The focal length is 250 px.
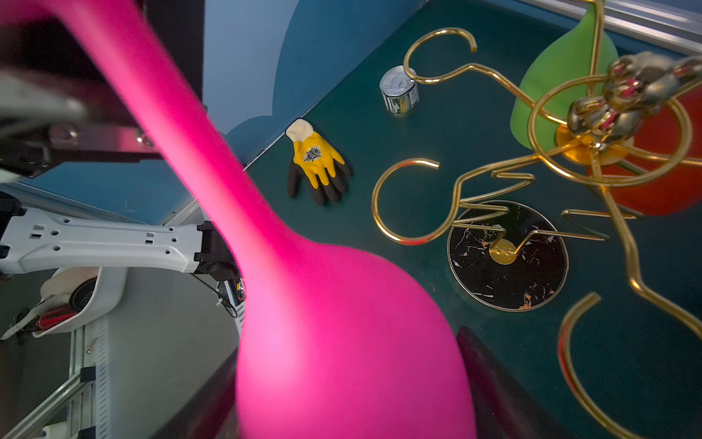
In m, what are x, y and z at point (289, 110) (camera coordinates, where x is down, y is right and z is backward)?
(-0.240, -0.180, -0.703)

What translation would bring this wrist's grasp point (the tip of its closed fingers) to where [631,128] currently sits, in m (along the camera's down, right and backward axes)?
(-0.083, 0.138, -0.027)

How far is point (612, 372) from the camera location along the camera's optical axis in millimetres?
299

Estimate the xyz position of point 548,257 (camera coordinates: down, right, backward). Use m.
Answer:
(0.075, 0.276, -0.349)

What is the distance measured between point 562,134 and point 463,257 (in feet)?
0.885

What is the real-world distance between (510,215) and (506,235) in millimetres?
32

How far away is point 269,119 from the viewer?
0.689 m

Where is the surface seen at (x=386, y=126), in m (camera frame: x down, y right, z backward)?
(-0.155, 0.075, -0.551)

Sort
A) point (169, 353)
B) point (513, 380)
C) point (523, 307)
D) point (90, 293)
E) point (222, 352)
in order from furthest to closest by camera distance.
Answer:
point (90, 293) → point (169, 353) → point (222, 352) → point (523, 307) → point (513, 380)

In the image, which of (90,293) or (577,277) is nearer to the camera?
(577,277)

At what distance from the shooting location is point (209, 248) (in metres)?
0.398

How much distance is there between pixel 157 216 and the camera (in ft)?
2.273

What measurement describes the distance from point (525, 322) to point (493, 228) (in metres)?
0.127

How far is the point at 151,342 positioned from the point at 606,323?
2.720 feet

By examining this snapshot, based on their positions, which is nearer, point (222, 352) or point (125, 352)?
point (222, 352)

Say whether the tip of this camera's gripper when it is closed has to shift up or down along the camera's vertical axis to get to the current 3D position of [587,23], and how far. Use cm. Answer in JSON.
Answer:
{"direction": "up", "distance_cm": 18.3}

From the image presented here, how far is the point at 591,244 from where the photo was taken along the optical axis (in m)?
0.350

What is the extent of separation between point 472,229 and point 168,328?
670 millimetres

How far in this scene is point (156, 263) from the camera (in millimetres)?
364

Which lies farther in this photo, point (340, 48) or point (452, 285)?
point (340, 48)

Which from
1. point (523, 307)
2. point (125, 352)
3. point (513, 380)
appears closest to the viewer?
point (513, 380)

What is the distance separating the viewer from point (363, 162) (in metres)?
0.537

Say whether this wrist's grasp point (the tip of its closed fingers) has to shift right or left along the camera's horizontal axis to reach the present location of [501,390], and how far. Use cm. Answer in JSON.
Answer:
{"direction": "right", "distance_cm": 3.6}

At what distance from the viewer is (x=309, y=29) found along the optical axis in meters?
0.595

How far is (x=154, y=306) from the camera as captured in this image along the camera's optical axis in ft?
1.948

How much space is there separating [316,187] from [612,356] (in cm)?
49.7

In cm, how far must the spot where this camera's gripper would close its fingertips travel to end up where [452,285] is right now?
34.6
